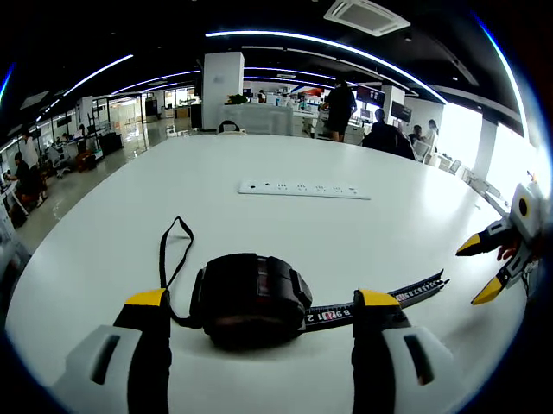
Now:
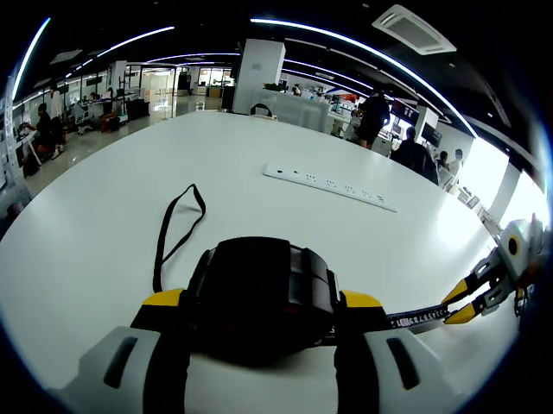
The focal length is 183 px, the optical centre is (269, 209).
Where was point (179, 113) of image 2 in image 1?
[151, 140]
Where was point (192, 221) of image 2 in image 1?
[184, 247]
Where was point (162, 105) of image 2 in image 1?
[133, 135]
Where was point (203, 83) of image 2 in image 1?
[170, 105]
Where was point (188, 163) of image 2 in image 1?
[170, 195]
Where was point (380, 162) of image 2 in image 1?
[351, 153]
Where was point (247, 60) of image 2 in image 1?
[208, 75]
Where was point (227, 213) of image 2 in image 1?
[212, 235]
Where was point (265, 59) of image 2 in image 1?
[226, 70]
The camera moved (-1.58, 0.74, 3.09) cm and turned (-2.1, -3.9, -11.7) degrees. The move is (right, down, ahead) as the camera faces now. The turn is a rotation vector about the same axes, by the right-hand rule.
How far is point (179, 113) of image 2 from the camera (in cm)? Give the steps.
In image 1: (151, 140)
Lens distortion: too large to triangulate
Depth ≈ 341.7 cm
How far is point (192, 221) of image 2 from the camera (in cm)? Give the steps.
In image 1: (184, 247)
Lens distortion: too large to triangulate
Depth ≈ 19.7 cm
